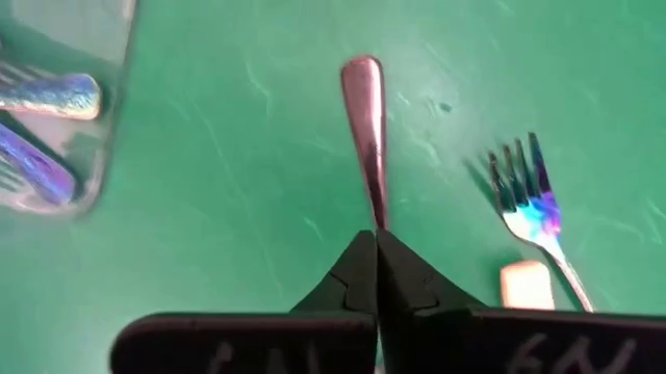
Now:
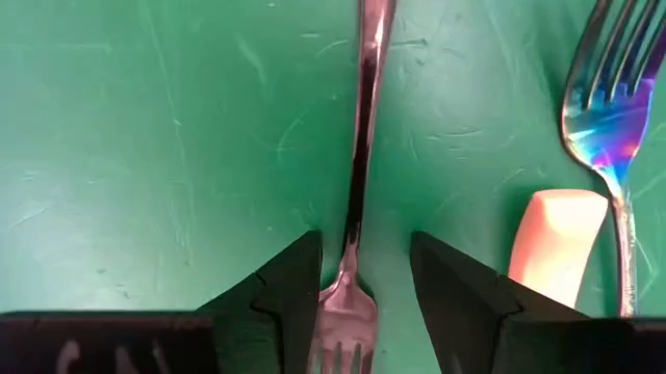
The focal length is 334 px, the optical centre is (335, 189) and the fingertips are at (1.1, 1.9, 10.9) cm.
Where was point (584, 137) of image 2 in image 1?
[520, 226]
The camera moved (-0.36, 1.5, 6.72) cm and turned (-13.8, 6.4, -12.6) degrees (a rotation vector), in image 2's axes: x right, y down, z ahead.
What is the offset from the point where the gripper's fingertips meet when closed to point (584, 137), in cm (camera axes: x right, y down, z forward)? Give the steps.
In image 1: (520, 226)
Lens distortion: small
Without the rotation = (520, 226) rotated by (13.8, -6.4, 12.6) degrees = (469, 179)
Disparity in x = 469 − 584 = -115 px
Pixels from centre = 469 − 335 = 134 px
Depth = (focal length × move right − pixels from centre × move ahead) ÷ disparity = (334 × (-0.36) − 134 × 6.72) ÷ (-115) = (-120.24 − 900.48) ÷ (-115) = -1020.72 ÷ (-115) = 8.9 cm
Right of the camera = (x − centre x) × depth ÷ focal length = (584 − 335) × 8.9 ÷ 334 = 6.6 cm
Down from the camera = (y − centre y) × depth ÷ focal length = (137 − 189) × 8.9 ÷ 334 = -1.4 cm
From the fingertips = (right, down, depth) − fingertips = (6.6, -1.4, 8.9) − (1.1, 1.9, 10.9) = (5.5, -3.3, -2.0) cm
Would the fingertips close on that exact spot? no
